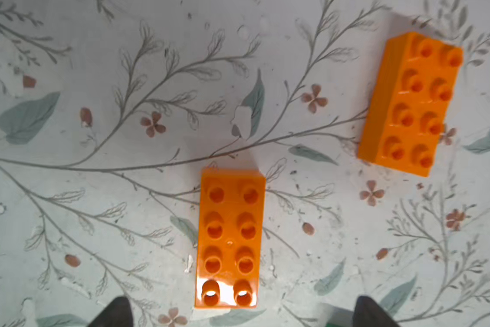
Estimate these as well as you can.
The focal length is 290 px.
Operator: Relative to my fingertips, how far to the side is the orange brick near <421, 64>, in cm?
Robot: right 8.9 cm
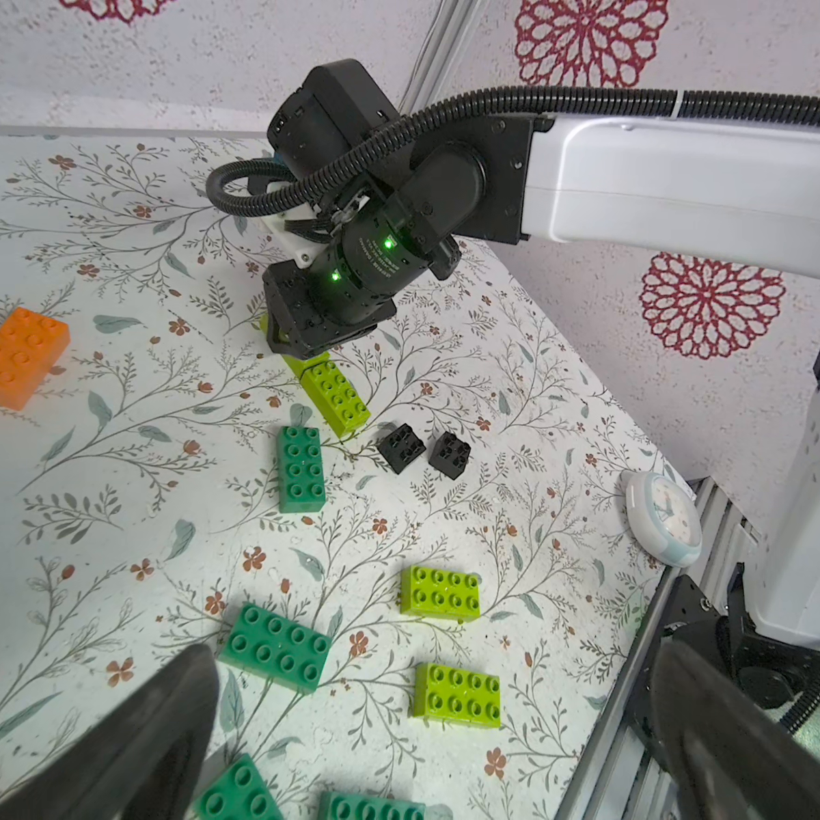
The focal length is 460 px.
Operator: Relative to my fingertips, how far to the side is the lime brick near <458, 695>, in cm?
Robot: right 1.2 cm
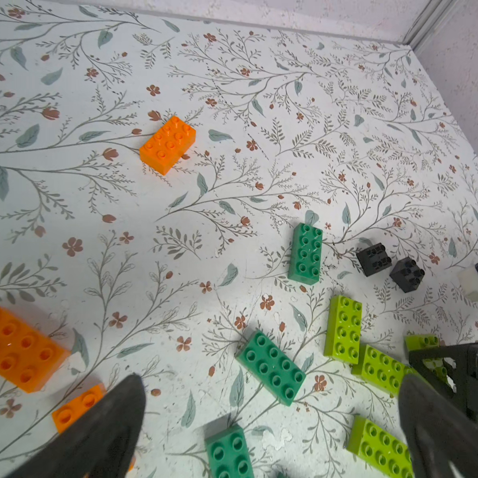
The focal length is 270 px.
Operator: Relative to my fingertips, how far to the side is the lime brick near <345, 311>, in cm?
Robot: right 8.0 cm
